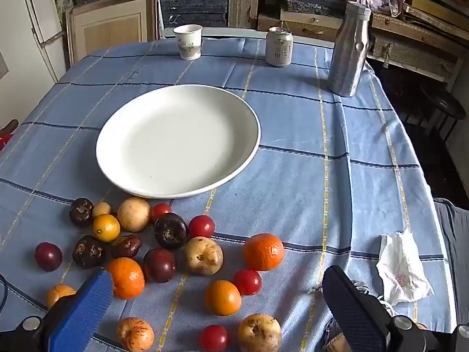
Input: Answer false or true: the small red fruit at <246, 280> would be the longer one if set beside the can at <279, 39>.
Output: false
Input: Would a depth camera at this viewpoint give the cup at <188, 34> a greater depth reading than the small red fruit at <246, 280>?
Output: yes
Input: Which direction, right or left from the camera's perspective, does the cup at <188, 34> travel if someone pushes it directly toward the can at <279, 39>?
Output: right
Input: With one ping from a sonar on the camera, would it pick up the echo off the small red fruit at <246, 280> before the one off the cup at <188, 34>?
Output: yes
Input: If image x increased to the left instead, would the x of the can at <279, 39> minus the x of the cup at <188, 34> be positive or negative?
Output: negative
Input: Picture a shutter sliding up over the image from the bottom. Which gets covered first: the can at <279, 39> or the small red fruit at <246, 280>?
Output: the small red fruit
